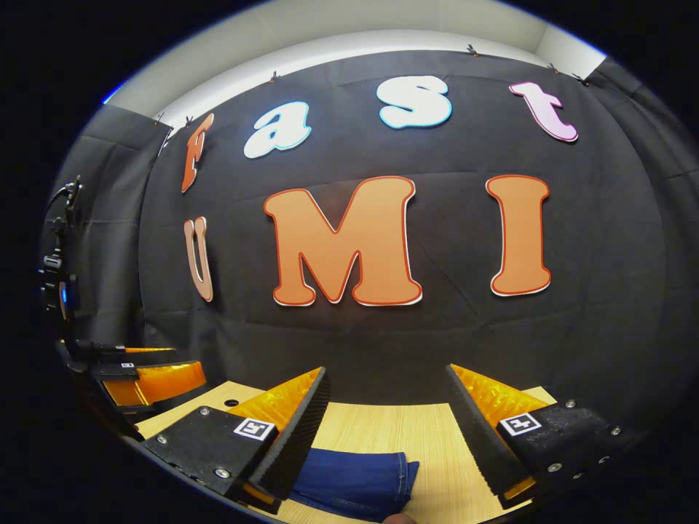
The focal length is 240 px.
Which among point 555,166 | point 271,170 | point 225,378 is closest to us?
point 555,166

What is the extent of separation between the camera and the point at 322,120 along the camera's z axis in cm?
53.0

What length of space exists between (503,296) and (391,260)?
0.26m

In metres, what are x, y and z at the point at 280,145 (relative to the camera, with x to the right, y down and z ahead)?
(-0.207, -0.375, 0.570)

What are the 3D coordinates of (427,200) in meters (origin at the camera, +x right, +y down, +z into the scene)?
(0.156, -0.145, 0.445)

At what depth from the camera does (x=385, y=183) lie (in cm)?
46.9

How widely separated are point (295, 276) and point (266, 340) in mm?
245

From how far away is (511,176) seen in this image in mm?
384

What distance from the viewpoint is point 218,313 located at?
0.66m

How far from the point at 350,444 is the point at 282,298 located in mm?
434

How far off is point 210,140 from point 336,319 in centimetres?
88.8

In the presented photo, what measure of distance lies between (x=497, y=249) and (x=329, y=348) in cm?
46.3

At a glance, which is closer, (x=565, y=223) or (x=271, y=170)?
(x=565, y=223)

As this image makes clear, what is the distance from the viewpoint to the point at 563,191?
0.35 meters

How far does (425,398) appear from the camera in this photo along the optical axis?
48.8 centimetres

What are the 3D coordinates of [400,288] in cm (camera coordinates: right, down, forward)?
(10.4, 6.2, 47.0)

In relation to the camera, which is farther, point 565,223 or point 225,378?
point 225,378

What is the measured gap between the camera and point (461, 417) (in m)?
0.09

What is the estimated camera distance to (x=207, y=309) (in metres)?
0.68

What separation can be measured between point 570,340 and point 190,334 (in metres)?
1.25

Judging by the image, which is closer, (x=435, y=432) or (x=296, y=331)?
(x=435, y=432)

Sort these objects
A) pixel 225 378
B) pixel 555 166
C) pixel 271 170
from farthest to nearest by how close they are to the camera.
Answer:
pixel 225 378 → pixel 271 170 → pixel 555 166

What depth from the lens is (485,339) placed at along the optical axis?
1.409 ft
